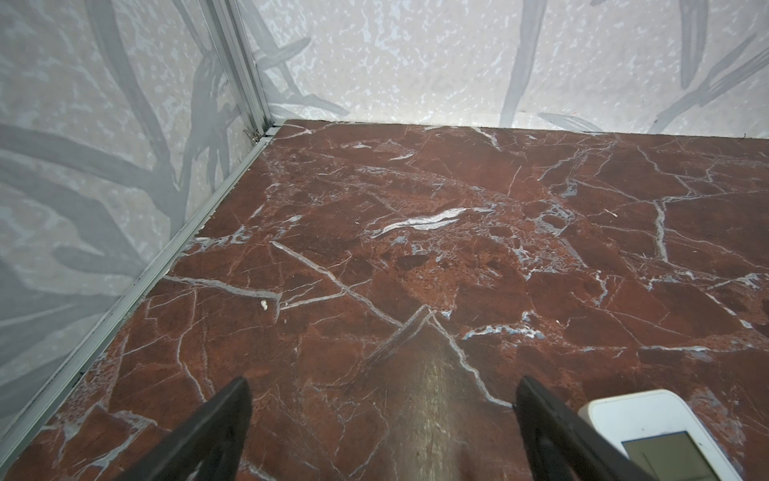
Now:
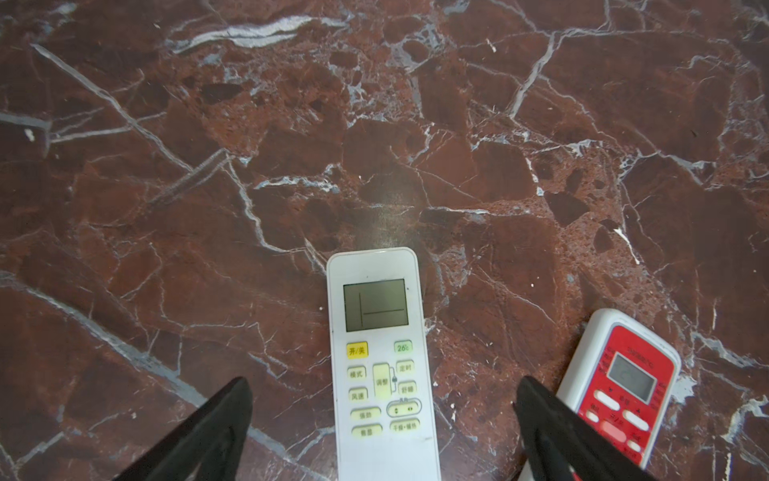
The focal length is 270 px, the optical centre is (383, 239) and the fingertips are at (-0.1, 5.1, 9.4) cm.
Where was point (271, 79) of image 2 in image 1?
[449, 249]
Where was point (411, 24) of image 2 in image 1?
[541, 205]
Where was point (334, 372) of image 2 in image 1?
out of view
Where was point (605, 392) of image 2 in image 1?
out of view
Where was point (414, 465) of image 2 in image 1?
out of view
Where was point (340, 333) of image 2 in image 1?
out of view
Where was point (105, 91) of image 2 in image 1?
[323, 267]
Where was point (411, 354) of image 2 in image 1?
out of view
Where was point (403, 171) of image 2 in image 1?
[596, 313]
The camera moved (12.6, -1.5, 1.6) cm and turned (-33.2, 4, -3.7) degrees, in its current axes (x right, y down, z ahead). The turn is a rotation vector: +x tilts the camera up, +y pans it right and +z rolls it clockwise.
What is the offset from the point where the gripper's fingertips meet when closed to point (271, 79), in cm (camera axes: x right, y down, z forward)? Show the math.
In image 1: (449, 249)
Lens distortion: small
Without the rotation = (449, 249) rotated by (33.2, -4, 3.7) degrees = (442, 82)
Shift in x = 442 − 271 = 171 px
Pixels from centre = 442 − 383 = 59 px
Depth = (focal length × move right − pixels from centre × move ahead) ÷ shift = (270 × 12.6 − 59 × 1.6) ÷ 171 = (3402 − 94.4) ÷ 171 = 3307.6 ÷ 171 = 19.3 cm
Right of the camera ≈ -8.0 cm
Down from the camera ≈ -10.7 cm
From the fingertips = (right, down, depth) − fingertips = (-8.0, -10.7, 19.3) − (-0.1, 5.1, 9.4) = (-7.9, -15.8, 9.9) cm
Between the fingers? no
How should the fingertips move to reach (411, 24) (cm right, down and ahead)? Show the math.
In image 1: (541, 205)
Lens distortion: small
Without the rotation = (541, 205) rotated by (33.2, -4, 3.7) degrees = (564, 30)
Shift in x = 564 − 411 = 153 px
Pixels from centre = 564 − 383 = 181 px
Depth = (focal length × move right − pixels from centre × move ahead) ÷ shift = (270 × 12.6 − 181 × 1.6) ÷ 153 = (3402 − 289.6) ÷ 153 = 3112.4 ÷ 153 = 20.3 cm
Right of the camera ≈ 2.1 cm
Down from the camera ≈ -15.1 cm
From the fingertips = (right, down, depth) − fingertips = (2.1, -15.1, 20.3) − (-0.1, 5.1, 9.4) = (2.2, -20.2, 10.9) cm
Between the fingers? no
